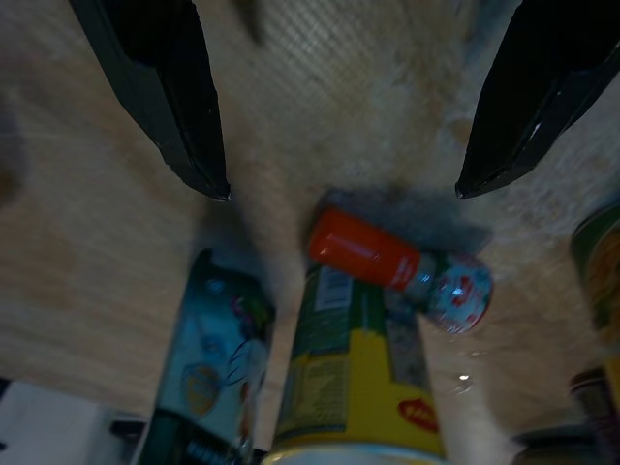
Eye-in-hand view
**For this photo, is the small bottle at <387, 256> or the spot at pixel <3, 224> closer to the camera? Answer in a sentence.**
Comparing the small bottle at <387, 256> and the spot at pixel <3, 224>, the smaller distance from the camera belongs to the small bottle at <387, 256>.

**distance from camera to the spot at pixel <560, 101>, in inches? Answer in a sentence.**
The distance between the lens and the spot at pixel <560, 101> is 2.6 in.

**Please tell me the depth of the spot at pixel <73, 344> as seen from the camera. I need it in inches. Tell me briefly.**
The spot at pixel <73, 344> sits 13.4 in from the camera.

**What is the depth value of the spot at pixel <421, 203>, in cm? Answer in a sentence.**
Along the camera's viewing axis, the spot at pixel <421, 203> is 18.8 cm out.

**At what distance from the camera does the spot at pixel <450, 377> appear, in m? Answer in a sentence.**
The estimated depth of the spot at pixel <450, 377> from the camera is 0.340 m.

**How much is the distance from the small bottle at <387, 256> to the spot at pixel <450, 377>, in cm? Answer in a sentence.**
Measured in 3D, the distance from the small bottle at <387, 256> to the spot at pixel <450, 377> is 21.1 cm.

